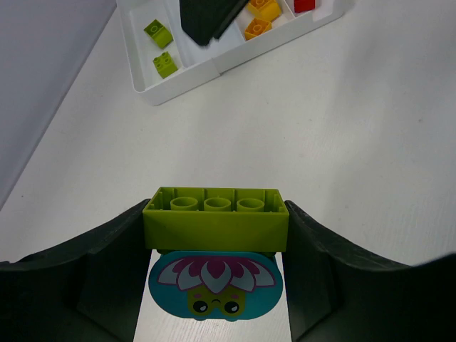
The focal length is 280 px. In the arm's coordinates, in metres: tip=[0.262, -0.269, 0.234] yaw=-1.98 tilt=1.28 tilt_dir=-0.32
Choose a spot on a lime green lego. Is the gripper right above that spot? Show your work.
Lime green lego: pixel (186, 219)
Going straight down, the gripper lands at: (214, 207)
Error right in the picture ≈ -0.003 m
Error up in the picture ≈ -0.014 m
Picture right, in the arm's axes = (cos(yaw), sin(yaw)) = (cos(-1.98), sin(-1.98)) = (-0.398, -0.917)
Picture up, in the arm's axes = (-sin(yaw), cos(yaw)) = (0.917, -0.398)
Move = error right * picture right + error up * picture up = -0.003 * (-0.398, -0.917) + (-0.014) * (0.917, -0.398) = (-0.012, 0.008) m
New position = tip + move = (0.262, -0.269) + (-0.012, 0.008) = (0.250, -0.261) m
Length of the move = sqrt((-0.012)^2 + 0.008^2) = 0.014 m
Lined up (within 0.02 m)? 0.014 < 0.02, so yes
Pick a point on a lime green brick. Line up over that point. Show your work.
Lime green brick: pixel (164, 63)
Going straight down, the gripper lands at: (214, 207)
Error right in the picture ≈ -0.157 m
Error up in the picture ≈ 0.310 m
Picture right, in the arm's axes = (cos(yaw), sin(yaw)) = (cos(-1.98), sin(-1.98)) = (-0.398, -0.917)
Picture up, in the arm's axes = (-sin(yaw), cos(yaw)) = (0.917, -0.398)
Move = error right * picture right + error up * picture up = -0.157 * (-0.398, -0.917) + 0.310 * (0.917, -0.398) = (0.347, 0.021) m
New position = tip + move = (0.262, -0.269) + (0.347, 0.021) = (0.609, -0.248) m
Length of the move = sqrt(0.347^2 + 0.021^2) = 0.348 m
Already lined up (within 0.02 m)? 0.348 >= 0.02, so no
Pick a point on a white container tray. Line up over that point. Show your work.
White container tray: pixel (200, 64)
Going straight down, the gripper lands at: (214, 207)
Error right in the picture ≈ -0.083 m
Error up in the picture ≈ 0.271 m
Picture right, in the arm's axes = (cos(yaw), sin(yaw)) = (cos(-1.98), sin(-1.98)) = (-0.398, -0.917)
Picture up, in the arm's axes = (-sin(yaw), cos(yaw)) = (0.917, -0.398)
Move = error right * picture right + error up * picture up = -0.083 * (-0.398, -0.917) + 0.271 * (0.917, -0.398) = (0.282, -0.032) m
New position = tip + move = (0.262, -0.269) + (0.282, -0.032) = (0.544, -0.301) m
Length of the move = sqrt(0.282^2 + (-0.032)^2) = 0.284 m
Already lined up (within 0.02 m)? 0.284 >= 0.02, so no
